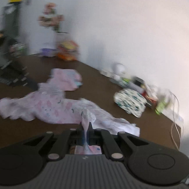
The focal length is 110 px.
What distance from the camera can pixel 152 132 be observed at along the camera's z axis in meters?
0.418

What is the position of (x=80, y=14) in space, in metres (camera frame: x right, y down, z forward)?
(-0.110, -0.733, 0.794)

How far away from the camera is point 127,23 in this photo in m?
0.586

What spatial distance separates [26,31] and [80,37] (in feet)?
6.736

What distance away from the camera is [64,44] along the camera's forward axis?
85.5cm

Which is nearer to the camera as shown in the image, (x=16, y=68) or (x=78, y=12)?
(x=16, y=68)

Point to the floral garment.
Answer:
[51,107]

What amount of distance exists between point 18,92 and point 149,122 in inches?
26.68

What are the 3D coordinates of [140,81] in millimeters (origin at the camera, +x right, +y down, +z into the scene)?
(289, -81, 629)

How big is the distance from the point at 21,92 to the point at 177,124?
0.891 meters

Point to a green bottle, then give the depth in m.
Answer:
(161, 106), 0.529 m

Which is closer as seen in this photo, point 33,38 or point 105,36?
point 105,36

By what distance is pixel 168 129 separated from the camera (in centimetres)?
45.0

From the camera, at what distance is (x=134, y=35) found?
23.25 inches

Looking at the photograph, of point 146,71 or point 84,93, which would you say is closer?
point 84,93

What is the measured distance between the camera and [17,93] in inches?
17.53

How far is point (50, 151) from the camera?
5.7cm

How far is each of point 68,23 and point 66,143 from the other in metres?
1.176

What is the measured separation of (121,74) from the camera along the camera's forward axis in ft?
2.327
